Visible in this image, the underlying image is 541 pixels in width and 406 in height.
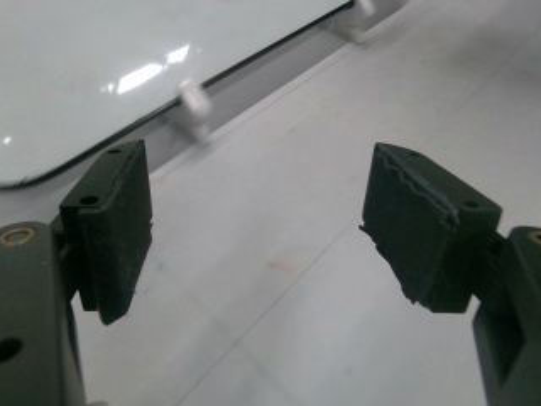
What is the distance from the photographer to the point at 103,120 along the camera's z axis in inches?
6.83

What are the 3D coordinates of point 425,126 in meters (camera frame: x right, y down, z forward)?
(0.102, -0.051, 0.255)

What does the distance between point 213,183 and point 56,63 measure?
96 millimetres

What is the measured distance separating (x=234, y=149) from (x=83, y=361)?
13.5 cm

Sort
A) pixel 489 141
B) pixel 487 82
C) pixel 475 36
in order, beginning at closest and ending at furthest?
pixel 489 141, pixel 487 82, pixel 475 36

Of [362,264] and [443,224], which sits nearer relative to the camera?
[443,224]

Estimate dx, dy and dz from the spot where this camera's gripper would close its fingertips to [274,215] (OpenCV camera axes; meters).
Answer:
(0.007, 0.011, 0.090)

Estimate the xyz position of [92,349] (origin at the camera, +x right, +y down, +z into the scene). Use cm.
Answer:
(-7.5, 6.1, 14.6)

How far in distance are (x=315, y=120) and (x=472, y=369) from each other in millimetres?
159

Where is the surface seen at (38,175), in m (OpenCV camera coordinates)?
(-0.105, -0.013, 0.156)

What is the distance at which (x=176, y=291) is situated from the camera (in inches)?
6.55

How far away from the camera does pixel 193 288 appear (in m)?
0.168

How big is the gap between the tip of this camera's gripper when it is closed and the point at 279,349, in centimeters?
8.5

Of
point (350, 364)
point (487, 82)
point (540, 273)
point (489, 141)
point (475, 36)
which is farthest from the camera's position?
point (475, 36)

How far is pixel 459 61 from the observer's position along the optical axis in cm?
30.7

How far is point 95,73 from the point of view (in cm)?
17.2

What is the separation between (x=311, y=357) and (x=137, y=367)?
0.073 metres

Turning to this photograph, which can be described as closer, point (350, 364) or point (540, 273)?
point (540, 273)

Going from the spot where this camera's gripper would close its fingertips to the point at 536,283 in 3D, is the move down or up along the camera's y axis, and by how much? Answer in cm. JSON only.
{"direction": "down", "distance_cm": 1.8}

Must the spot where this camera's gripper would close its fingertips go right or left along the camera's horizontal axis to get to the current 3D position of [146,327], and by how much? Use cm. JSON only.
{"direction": "left", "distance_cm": 4.9}

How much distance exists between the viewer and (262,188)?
0.207 meters

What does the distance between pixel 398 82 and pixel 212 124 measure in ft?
0.476

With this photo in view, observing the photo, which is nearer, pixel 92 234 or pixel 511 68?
pixel 92 234

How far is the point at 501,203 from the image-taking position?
0.737 feet

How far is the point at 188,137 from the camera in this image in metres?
0.219

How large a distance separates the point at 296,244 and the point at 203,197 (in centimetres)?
5.6

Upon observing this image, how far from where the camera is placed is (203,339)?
0.513 feet
